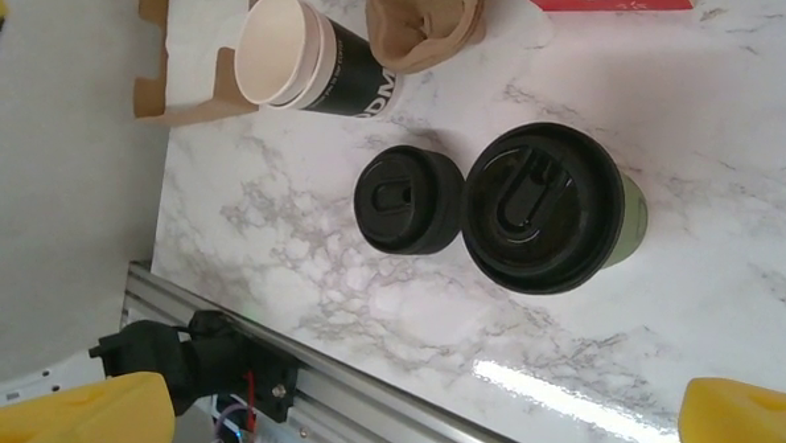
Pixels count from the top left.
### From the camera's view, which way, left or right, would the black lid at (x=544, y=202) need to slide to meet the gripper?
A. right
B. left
B

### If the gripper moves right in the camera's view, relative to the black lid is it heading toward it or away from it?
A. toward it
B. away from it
A

